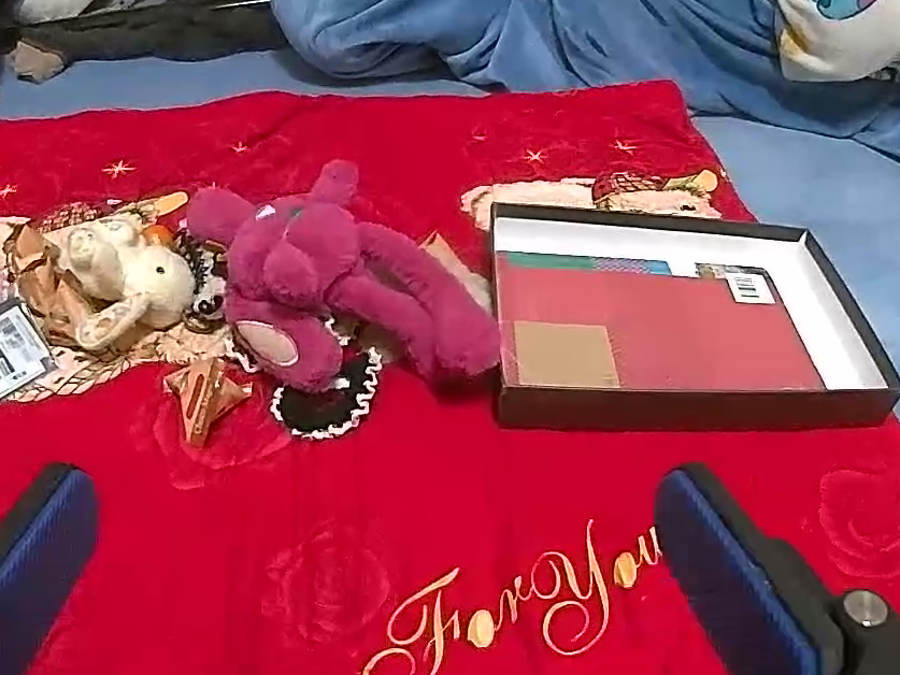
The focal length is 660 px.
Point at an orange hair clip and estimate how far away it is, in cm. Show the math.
Pixel: (200, 395)
Opposite edges: (178, 416), (228, 366)
Span in pixels = √((228 - 178)² + (416 - 366)²) = 71 px
Physical span ≈ 4.4 cm
Depth = focal length · physical span / span in pixels = 660 · 4.4 / 71 = 40.9 cm
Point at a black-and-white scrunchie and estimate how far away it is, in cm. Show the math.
Pixel: (326, 400)
Opposite edges: (281, 425), (380, 377)
Span in pixels = √((380 - 281)² + (425 - 377)²) = 110 px
Physical span ≈ 6.7 cm
Depth = focal length · physical span / span in pixels = 660 · 6.7 / 110 = 40.2 cm
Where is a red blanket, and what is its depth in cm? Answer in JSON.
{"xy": [358, 621], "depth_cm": 29.6}
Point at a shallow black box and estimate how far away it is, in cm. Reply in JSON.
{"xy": [681, 325], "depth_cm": 46.5}
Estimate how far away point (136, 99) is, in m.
0.839
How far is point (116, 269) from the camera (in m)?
0.443
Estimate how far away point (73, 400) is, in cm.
40.1
